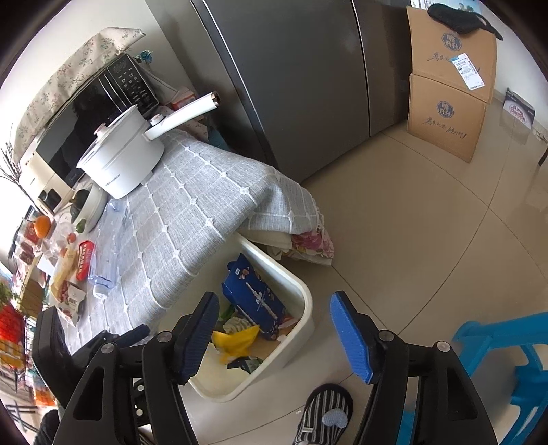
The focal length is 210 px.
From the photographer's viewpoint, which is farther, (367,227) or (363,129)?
(363,129)

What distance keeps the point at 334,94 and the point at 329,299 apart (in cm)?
56.9

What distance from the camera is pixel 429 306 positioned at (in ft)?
1.346

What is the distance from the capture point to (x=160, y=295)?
270mm

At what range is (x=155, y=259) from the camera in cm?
30.7

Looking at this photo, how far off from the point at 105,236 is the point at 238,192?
30.3 centimetres

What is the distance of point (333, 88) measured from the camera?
18.41 inches

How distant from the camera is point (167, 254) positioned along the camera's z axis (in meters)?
0.303

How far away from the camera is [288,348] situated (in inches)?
10.63

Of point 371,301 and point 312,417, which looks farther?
point 371,301

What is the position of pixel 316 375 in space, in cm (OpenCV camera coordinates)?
(9.7, 31.8, 42.0)

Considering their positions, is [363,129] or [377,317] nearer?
[377,317]

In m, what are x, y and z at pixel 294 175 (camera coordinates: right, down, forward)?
(0.057, -0.199, 0.622)

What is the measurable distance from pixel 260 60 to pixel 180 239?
1.330 feet

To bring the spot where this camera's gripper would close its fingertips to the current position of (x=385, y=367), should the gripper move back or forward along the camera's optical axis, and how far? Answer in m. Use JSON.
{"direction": "back", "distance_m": 0.074}

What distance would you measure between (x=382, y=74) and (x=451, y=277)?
698mm

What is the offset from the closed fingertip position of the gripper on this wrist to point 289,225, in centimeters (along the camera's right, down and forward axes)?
(2.1, -6.2, 21.3)

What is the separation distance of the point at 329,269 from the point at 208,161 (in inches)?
15.56

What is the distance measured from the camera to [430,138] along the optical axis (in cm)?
63.5

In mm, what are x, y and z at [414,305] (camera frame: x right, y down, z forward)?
(347, 162, 427)

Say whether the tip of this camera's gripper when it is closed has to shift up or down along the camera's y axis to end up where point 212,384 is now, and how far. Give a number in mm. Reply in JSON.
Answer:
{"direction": "down", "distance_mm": 188}

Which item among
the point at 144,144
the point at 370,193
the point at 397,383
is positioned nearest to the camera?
the point at 397,383

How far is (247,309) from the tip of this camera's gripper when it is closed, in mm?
273

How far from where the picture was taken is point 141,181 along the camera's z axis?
0.461m

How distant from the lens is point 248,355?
1.257 feet

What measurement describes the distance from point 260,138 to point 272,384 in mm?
635

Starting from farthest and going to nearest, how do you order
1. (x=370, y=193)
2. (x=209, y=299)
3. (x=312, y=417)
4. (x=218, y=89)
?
1. (x=370, y=193)
2. (x=218, y=89)
3. (x=312, y=417)
4. (x=209, y=299)
